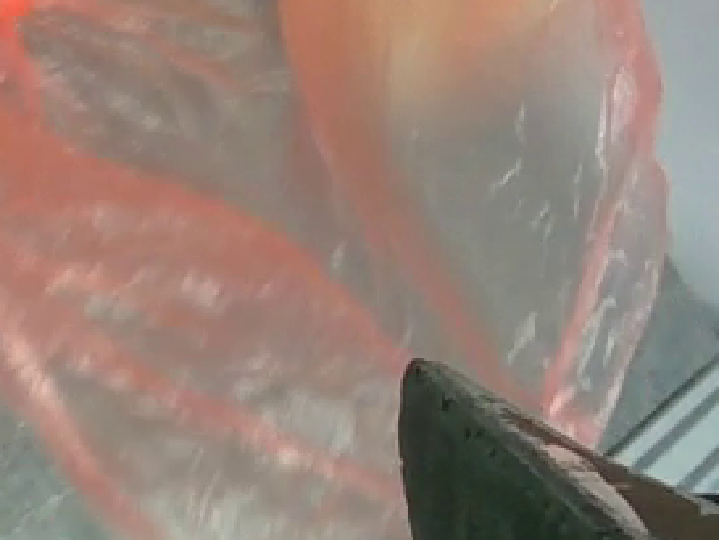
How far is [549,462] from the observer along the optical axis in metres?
0.112

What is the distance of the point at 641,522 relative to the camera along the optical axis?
0.323 feet

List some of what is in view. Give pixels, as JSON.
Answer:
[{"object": "bag", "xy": [222, 111]}]

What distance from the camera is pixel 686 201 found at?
2.981 feet

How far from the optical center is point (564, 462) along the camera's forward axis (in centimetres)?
11.3

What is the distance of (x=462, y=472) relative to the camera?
12.8 cm

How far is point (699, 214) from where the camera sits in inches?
35.73

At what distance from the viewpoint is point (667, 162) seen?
904mm

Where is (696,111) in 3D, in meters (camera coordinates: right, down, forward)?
(0.229, -0.112, 0.872)

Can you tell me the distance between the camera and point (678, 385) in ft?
2.779
